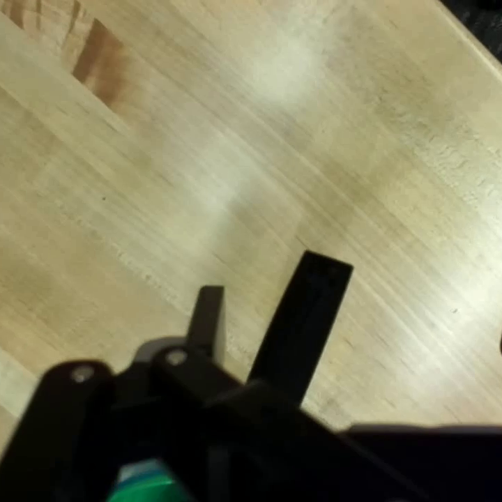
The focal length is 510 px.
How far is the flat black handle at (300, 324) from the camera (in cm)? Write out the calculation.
Actual span ~ 2.0 cm
Edges: (274, 313), (329, 336)
Span in pixels = sqrt((329 - 274)**2 + (336 - 313)**2) = 60 px
Depth = focal length * actual span / span in pixels = 510 * 2.0 / 60 = 17.0 cm
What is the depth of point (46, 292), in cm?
25.7
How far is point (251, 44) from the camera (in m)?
0.227
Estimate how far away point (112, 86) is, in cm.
23.4
